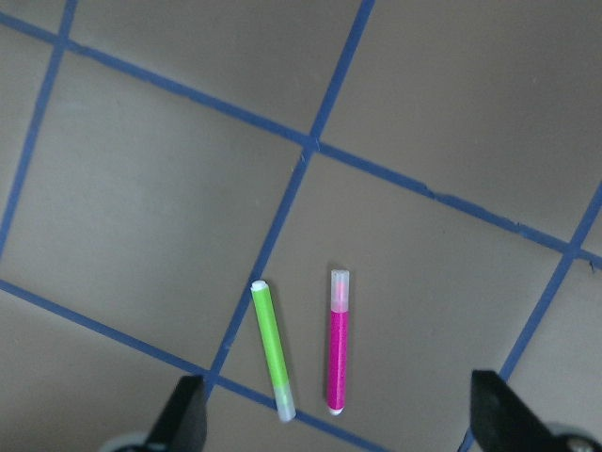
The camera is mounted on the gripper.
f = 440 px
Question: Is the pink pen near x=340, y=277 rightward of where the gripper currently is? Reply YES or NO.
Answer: YES.

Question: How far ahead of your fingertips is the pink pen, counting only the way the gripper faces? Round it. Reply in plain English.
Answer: Approx. 0.23m.

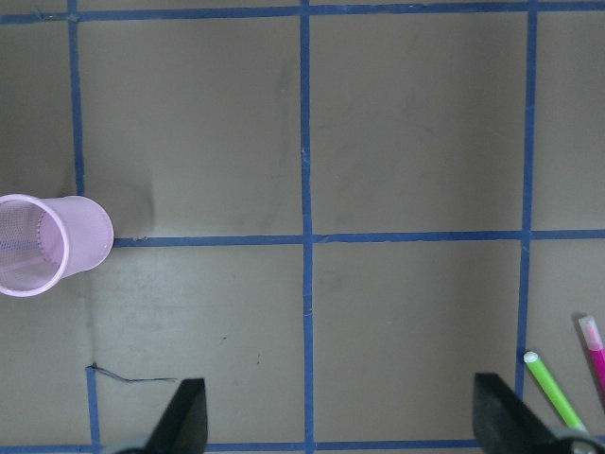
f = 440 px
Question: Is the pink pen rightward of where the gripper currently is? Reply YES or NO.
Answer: YES.

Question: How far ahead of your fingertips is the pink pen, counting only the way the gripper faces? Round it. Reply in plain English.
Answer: Approx. 0.32m.

